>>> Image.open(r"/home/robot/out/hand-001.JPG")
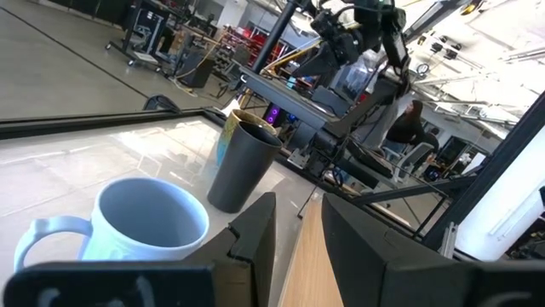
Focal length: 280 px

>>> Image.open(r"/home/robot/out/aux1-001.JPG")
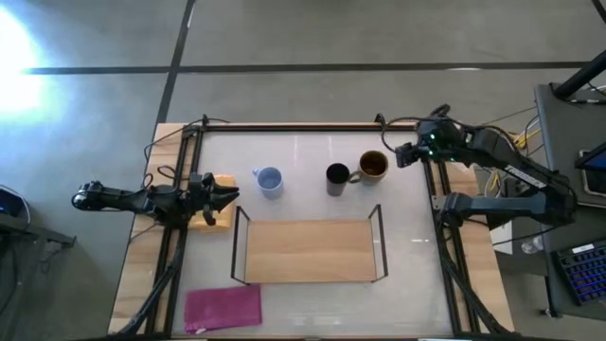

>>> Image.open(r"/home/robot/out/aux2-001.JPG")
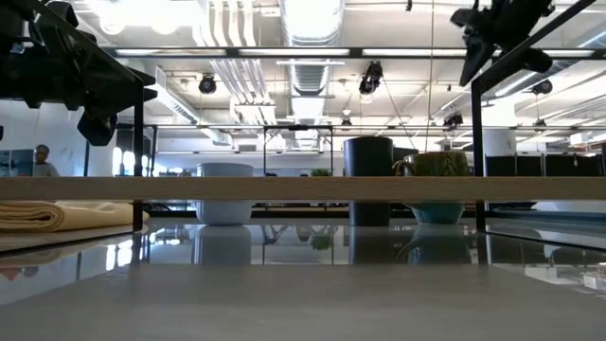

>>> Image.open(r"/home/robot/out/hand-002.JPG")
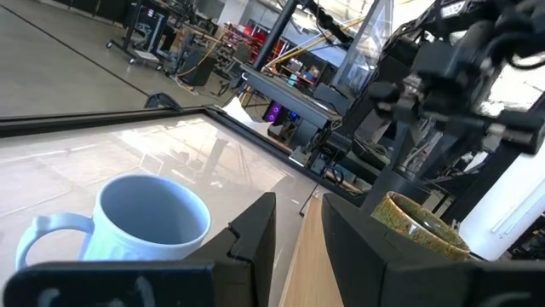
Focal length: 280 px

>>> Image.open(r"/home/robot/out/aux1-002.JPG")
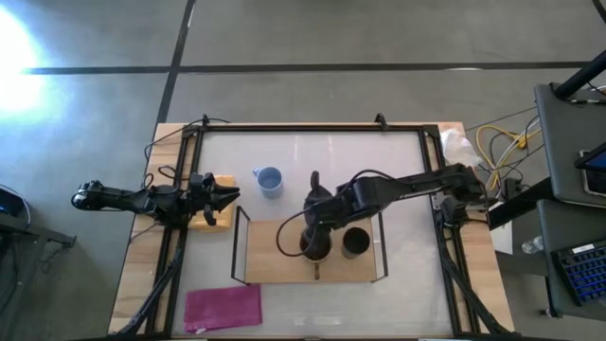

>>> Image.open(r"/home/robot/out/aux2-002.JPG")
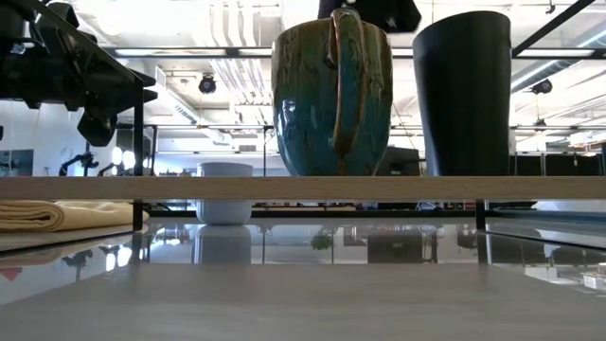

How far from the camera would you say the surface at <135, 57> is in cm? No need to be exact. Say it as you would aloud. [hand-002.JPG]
three hundred twenty-six centimetres
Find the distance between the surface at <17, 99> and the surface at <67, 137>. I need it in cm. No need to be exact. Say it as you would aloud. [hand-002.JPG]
one hundred ninety-seven centimetres
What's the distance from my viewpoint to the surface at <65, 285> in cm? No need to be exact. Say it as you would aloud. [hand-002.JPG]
four centimetres
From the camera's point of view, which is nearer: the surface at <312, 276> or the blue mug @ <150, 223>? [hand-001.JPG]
the blue mug @ <150, 223>
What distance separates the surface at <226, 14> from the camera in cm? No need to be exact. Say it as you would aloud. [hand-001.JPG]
three hundred sixty-two centimetres
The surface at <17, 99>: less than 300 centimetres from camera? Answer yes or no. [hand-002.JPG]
yes
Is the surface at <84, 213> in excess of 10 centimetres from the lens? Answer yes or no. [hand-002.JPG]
yes
